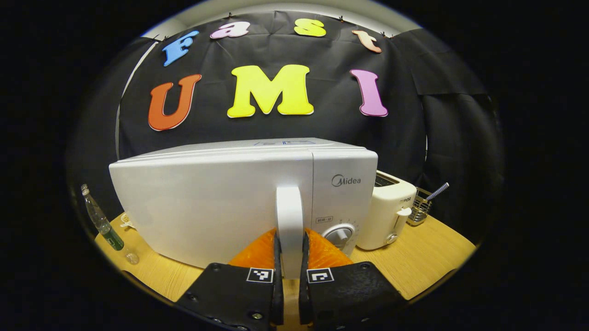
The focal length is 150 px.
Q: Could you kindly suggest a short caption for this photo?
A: A gripper reaches for a kitchen appliance's door beneath bright, colourful letters.
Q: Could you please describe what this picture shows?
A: A gripper with orange fingers is at the handle of a white Midea microwave on a wooden table, with a toaster beside it, a bottle to the left and colourful letters on a black backdrop behind.
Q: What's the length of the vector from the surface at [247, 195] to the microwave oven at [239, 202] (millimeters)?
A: 12
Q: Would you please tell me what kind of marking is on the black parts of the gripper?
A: They carry square black-and-white markers that look like coded tags.
